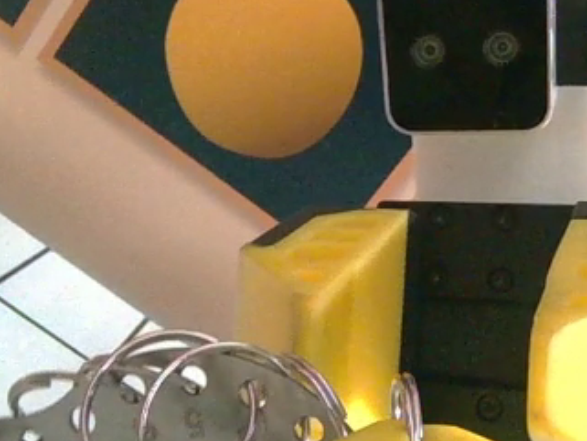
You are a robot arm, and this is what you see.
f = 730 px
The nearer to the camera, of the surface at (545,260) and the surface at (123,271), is the surface at (545,260).
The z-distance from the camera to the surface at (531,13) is 16.5 centimeters.
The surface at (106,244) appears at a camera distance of 73.0 centimeters.
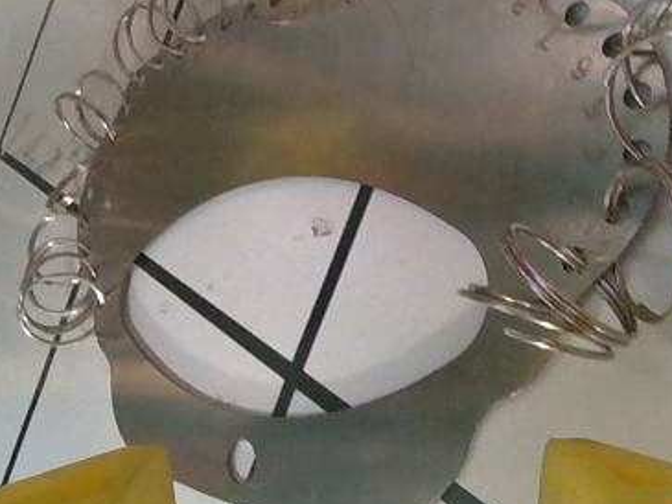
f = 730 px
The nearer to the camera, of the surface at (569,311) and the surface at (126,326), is the surface at (569,311).
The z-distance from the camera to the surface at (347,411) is 13.9 centimeters.
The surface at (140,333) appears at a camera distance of 19.2 centimeters.
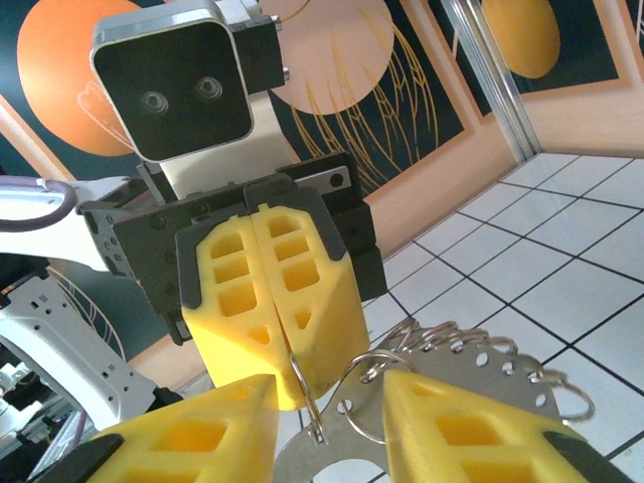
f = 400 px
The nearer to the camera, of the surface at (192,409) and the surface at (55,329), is the surface at (192,409).
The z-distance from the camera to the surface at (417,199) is 81.1 centimeters.
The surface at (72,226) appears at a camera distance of 27.3 centimeters.
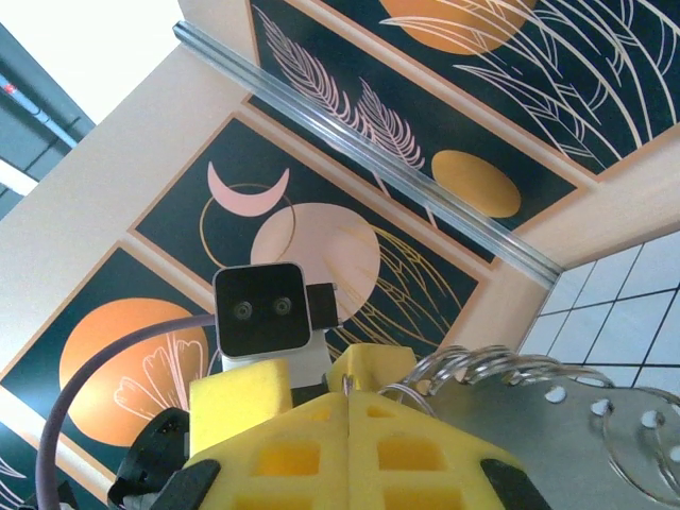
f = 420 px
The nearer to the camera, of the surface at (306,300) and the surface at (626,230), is the surface at (306,300).
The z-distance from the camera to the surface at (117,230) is 80.6 centimeters.
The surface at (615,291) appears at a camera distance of 57.1 centimeters.
